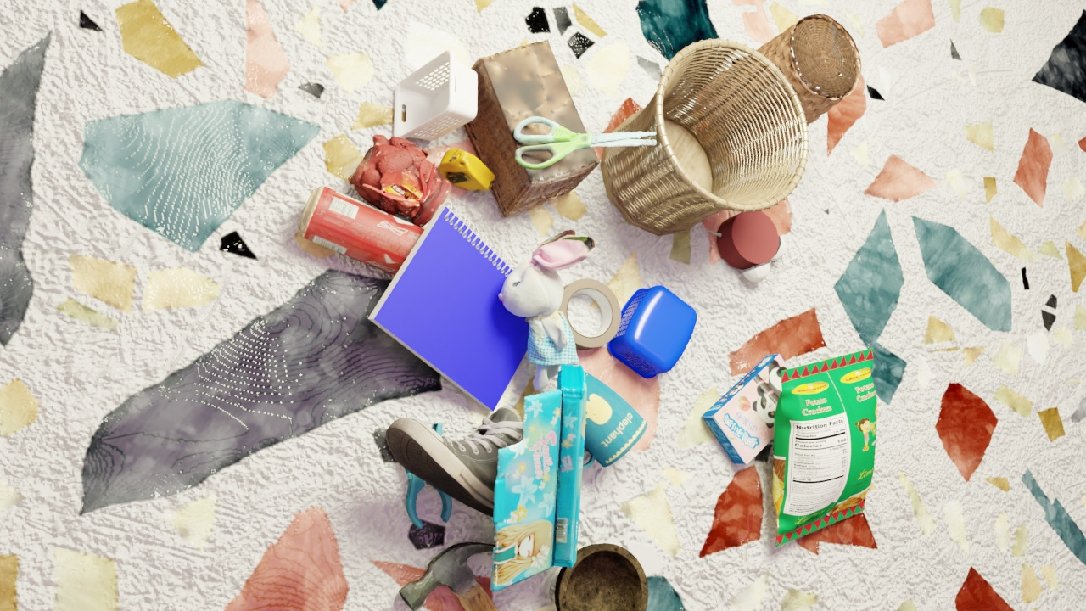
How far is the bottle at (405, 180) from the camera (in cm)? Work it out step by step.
Edge pixels: (363, 157), (443, 202)
Physical size ≈ 11.1 cm
Size in pixels = sqrt((443 - 363)^2 + (202 - 157)^2) = 92 px
Focal length ≈ 780 px
Distance from the camera = focal length * physical size / size in pixels = 780 * 11.1 / 92 = 94.1 cm
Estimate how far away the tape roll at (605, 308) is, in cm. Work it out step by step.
Edge pixels: (587, 278), (587, 349)
Physical size ≈ 9.5 cm
Size in pixels = 349 - 278 = 71 px
Distance from the camera = focal length * physical size / size in pixels = 780 * 9.5 / 71 = 104.4 cm
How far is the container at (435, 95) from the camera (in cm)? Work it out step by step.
Edge pixels: (435, 57), (435, 139)
Physical size ≈ 10.3 cm
Size in pixels = 139 - 57 = 82 px
Distance from the camera = focal length * physical size / size in pixels = 780 * 10.3 / 82 = 98.0 cm
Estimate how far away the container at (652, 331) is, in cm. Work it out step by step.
Edge pixels: (677, 296), (626, 366)
Physical size ≈ 11.8 cm
Size in pixels = sqrt((677 - 626)^2 + (366 - 296)^2) = 87 px
Distance from the camera = focal length * physical size / size in pixels = 780 * 11.8 / 87 = 105.8 cm
